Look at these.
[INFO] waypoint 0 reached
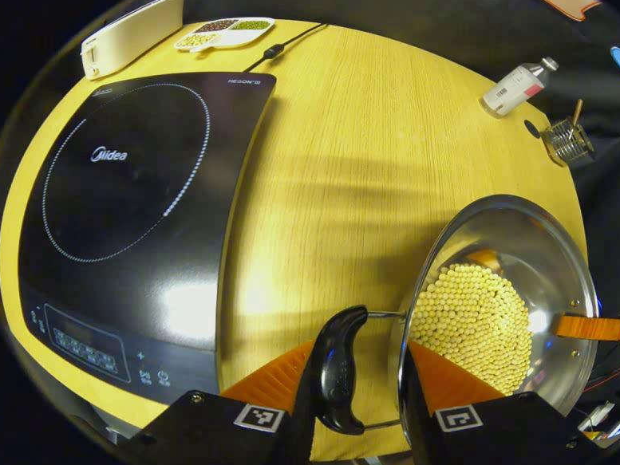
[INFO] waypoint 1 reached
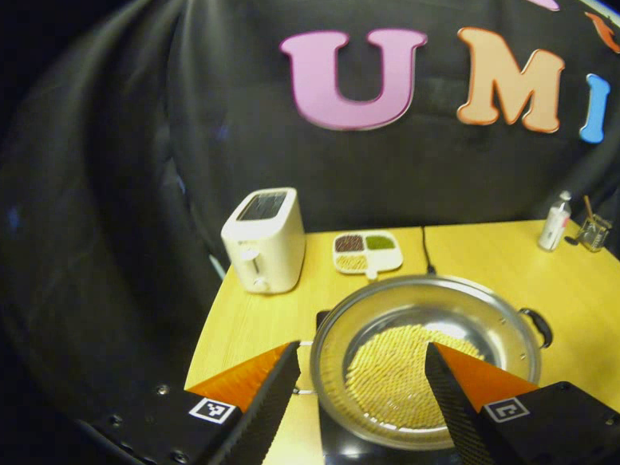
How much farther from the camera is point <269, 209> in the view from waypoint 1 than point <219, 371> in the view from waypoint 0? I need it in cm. 38.0
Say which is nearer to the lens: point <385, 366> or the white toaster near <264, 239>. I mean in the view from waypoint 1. point <385, 366>
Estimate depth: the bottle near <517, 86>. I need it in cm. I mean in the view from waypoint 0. 23.7
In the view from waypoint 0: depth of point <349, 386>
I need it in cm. 9.6
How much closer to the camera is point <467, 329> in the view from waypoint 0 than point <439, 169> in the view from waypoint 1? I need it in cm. 37.7
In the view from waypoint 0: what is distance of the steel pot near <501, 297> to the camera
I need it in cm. 18.3
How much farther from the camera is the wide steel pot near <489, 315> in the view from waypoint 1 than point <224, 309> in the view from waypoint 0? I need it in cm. 6.9
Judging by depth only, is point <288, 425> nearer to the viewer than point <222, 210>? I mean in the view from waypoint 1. Yes.
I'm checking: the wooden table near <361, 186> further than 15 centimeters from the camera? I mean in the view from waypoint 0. Yes.
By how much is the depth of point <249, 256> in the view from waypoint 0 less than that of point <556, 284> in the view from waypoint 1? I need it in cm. 14.8
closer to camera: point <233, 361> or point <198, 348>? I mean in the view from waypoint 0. point <198, 348>
